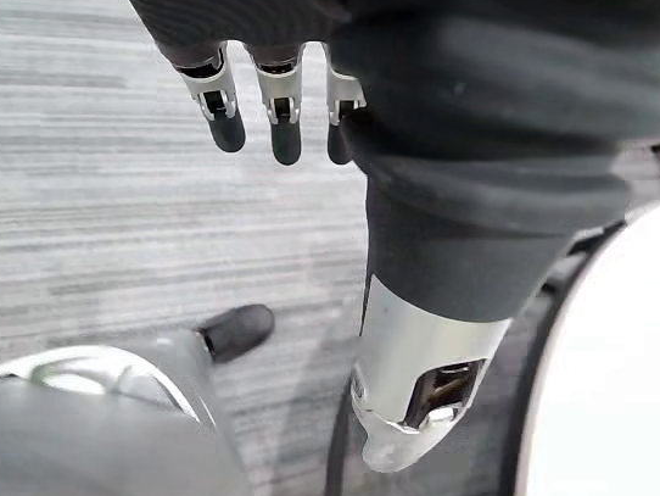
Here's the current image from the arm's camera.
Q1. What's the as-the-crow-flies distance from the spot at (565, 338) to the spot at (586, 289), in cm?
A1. 4.8 centimeters.

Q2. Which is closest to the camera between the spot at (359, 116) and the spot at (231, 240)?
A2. The spot at (359, 116).

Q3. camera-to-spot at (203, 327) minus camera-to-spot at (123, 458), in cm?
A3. 40.5 centimeters.

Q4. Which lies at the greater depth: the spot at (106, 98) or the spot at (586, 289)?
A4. The spot at (106, 98).

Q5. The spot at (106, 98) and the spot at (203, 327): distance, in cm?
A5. 39.8 centimeters.

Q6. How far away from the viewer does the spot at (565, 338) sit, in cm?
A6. 29.6 centimeters.

